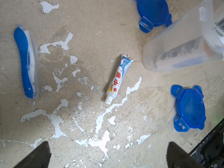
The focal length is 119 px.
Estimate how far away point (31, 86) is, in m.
0.176
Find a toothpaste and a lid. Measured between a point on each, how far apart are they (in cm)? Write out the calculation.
Toothpaste: at (118, 79), depth ≈ 22.0 cm
Lid: at (151, 8), depth ≈ 28.3 cm
Offset across the image ≈ 18.0 cm
Depth offset = 28.3 − 22.0 = 6.3 cm
Straight-line distance = √(offset across the image² + depth offset²) = √(18.0² + 6.3²) = 19.1 cm
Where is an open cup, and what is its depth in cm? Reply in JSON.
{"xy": [187, 46], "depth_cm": 16.5}
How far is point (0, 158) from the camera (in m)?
0.167
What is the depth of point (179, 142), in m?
0.271
